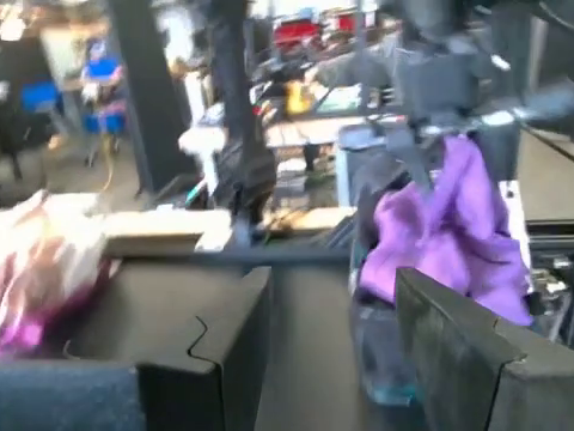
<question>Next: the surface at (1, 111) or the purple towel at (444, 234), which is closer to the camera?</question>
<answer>The purple towel at (444, 234).</answer>
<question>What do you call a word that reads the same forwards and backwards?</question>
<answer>A palindrome</answer>
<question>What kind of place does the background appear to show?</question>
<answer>It looks like a cluttered indoor workshop or lab.</answer>
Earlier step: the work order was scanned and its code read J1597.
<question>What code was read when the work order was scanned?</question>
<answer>J1597</answer>
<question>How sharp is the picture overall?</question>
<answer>Blurry</answer>
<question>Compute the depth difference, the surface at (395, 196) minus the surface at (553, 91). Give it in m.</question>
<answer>0.090 m.</answer>
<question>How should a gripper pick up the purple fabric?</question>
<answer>Pinch a raised fold firmly and lift it slowly so it doesn't snag.</answer>
